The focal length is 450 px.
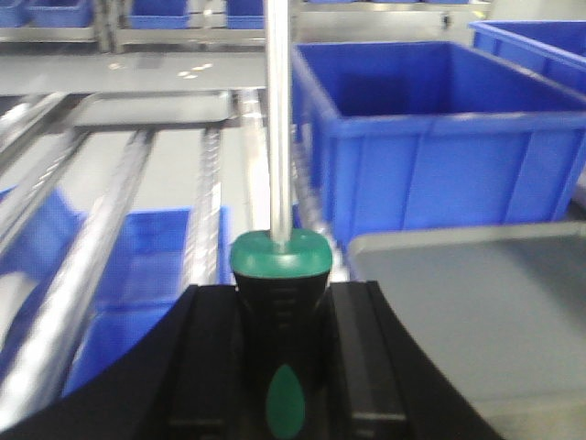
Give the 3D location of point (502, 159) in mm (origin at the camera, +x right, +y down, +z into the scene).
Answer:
(268, -51, 558)

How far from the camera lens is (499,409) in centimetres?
37.7

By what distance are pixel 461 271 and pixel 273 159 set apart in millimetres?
483

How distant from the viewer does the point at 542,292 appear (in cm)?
50.2

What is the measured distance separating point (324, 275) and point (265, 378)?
0.087 feet

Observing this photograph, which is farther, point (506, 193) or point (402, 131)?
point (506, 193)

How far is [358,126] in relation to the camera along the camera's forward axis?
19.94 inches

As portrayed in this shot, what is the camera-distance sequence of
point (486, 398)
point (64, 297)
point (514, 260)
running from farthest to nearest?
1. point (514, 260)
2. point (64, 297)
3. point (486, 398)

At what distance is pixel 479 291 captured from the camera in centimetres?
50.3

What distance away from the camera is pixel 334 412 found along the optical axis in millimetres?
89

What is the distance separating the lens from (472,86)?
2.771ft

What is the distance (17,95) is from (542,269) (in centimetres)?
121.0

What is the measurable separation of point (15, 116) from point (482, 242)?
0.985 meters

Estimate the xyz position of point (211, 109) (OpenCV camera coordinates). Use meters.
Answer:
(-0.173, -0.214, 1.059)

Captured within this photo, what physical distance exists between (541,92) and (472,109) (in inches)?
7.41

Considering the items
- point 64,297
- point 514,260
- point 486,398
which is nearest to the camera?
point 486,398

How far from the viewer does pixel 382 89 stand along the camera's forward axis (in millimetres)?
963

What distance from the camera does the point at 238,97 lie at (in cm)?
113.6

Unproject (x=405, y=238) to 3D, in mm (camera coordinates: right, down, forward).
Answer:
(157, 50, 585)

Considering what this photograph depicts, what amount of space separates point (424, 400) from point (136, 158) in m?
0.858

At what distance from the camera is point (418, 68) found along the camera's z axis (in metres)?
0.951

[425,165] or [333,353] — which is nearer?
[333,353]

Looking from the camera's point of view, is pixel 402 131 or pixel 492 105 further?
pixel 492 105
